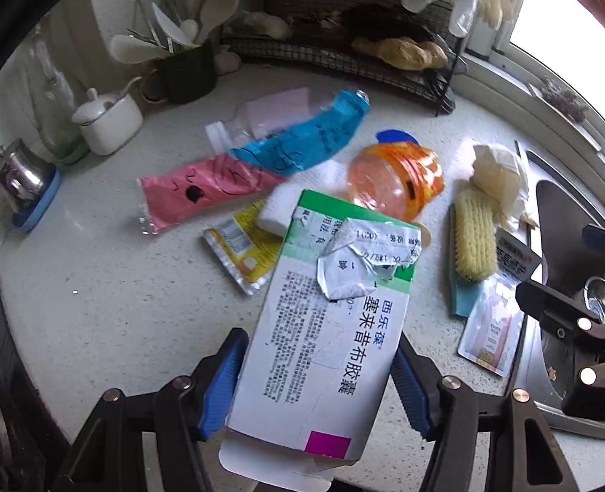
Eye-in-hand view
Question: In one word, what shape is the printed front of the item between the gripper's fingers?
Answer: Rectangular

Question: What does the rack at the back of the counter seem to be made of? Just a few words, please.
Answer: Black metal wire mesh

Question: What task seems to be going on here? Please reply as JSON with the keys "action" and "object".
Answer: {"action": "picking up or moving", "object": "white and green medicine box"}

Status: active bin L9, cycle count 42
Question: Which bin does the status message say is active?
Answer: Bin L9

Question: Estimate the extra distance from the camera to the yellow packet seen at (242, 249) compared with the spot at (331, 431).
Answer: approx. 11.4 cm

